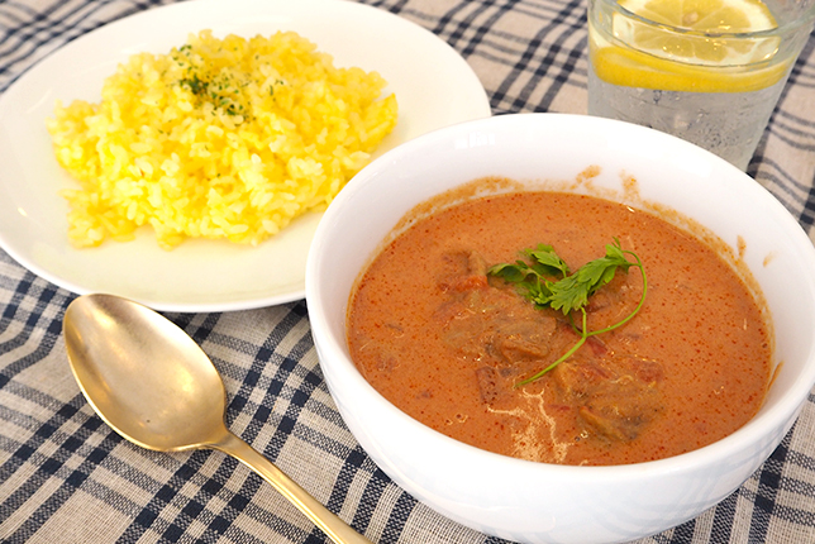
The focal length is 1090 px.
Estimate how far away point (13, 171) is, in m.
0.418
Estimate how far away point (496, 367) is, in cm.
30.2
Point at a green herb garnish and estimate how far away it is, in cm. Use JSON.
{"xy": [568, 286], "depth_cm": 31.4}
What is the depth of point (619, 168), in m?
0.335
